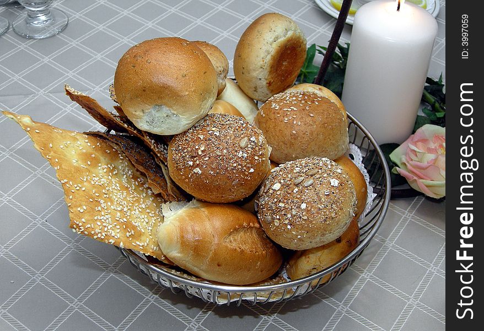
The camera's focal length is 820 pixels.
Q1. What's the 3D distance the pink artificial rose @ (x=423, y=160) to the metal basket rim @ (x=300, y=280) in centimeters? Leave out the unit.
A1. 20.6

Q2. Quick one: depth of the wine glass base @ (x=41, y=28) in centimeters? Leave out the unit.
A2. 101.3

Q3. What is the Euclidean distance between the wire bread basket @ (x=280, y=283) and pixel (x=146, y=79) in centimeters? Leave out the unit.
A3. 19.5

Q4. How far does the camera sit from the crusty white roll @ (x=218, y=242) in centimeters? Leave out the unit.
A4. 66.2

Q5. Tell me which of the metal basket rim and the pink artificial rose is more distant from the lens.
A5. pink artificial rose

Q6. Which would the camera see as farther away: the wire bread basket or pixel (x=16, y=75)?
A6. pixel (x=16, y=75)

